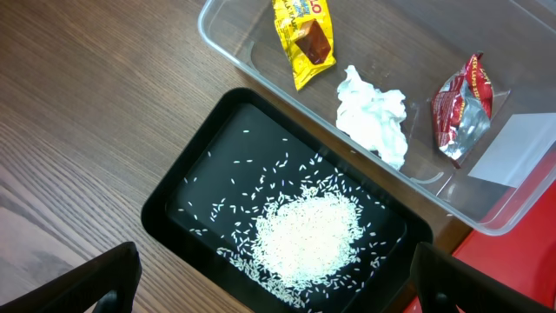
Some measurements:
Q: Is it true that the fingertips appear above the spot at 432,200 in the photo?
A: No.
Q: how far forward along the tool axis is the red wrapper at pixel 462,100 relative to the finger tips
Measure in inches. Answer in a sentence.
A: Ignoring sideways offset, the red wrapper at pixel 462,100 is ahead of the fingertips along the gripper's pointing direction by 8 inches.
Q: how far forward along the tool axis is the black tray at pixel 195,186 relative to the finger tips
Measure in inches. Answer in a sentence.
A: Ignoring sideways offset, the black tray at pixel 195,186 is ahead of the fingertips along the gripper's pointing direction by 8 inches.
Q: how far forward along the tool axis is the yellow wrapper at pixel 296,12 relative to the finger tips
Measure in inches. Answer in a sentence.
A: Ignoring sideways offset, the yellow wrapper at pixel 296,12 is ahead of the fingertips along the gripper's pointing direction by 9 inches.
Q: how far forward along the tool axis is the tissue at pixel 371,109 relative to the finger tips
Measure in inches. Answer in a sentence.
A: Ignoring sideways offset, the tissue at pixel 371,109 is ahead of the fingertips along the gripper's pointing direction by 9 inches.
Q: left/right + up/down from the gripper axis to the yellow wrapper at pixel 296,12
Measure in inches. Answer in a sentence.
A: Move the gripper 1 inch to the right and 3 inches up.
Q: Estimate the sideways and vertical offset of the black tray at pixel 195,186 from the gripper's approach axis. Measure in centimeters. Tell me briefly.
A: It's 10 centimeters to the left and 11 centimeters down.
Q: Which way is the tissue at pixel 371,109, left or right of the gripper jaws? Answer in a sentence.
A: To grasp the tissue at pixel 371,109, the jaws have to slide right.
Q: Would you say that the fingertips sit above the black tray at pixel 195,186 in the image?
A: No.
